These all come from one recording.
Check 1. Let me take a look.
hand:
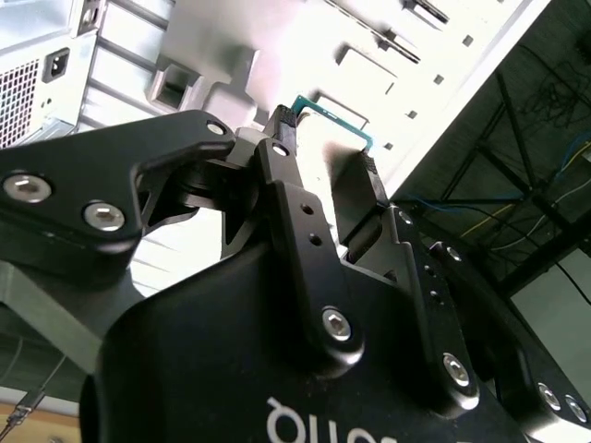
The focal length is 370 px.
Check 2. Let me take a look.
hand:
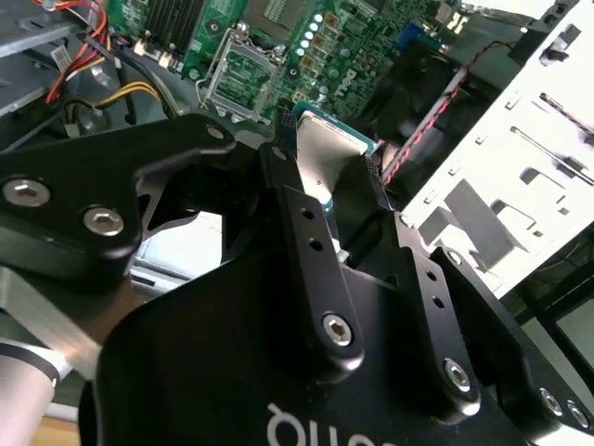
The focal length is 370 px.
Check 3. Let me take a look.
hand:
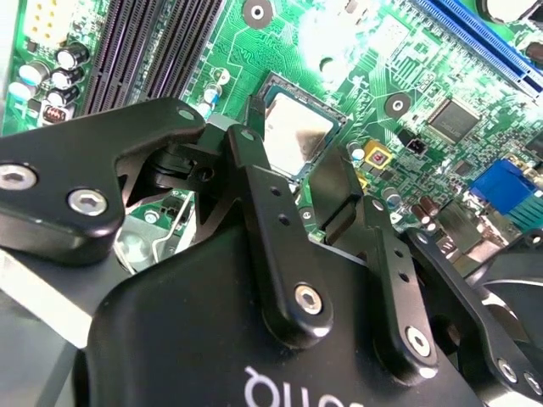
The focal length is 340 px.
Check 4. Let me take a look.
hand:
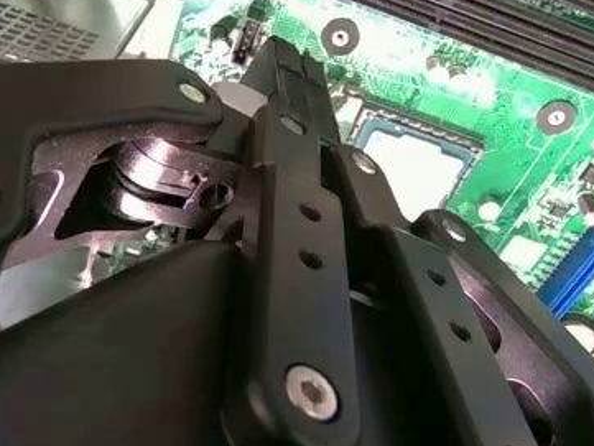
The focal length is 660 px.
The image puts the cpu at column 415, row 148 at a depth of 22.1 centimetres.
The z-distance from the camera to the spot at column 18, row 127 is 8.3 centimetres.
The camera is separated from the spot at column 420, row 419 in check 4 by 8.6 centimetres.
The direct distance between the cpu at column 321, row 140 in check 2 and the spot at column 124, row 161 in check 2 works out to 8.8 centimetres.
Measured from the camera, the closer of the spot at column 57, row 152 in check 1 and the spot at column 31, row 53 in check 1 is the spot at column 57, row 152 in check 1.
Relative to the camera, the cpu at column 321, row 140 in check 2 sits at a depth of 15.2 centimetres.
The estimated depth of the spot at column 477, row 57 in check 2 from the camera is 20.7 centimetres.
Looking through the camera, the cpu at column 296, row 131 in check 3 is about 15.7 centimetres away.
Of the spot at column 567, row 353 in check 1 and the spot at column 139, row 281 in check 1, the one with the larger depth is the spot at column 567, row 353 in check 1.
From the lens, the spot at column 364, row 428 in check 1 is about 6.2 centimetres away.
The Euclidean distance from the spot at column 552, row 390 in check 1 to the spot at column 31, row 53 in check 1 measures 29.6 centimetres.
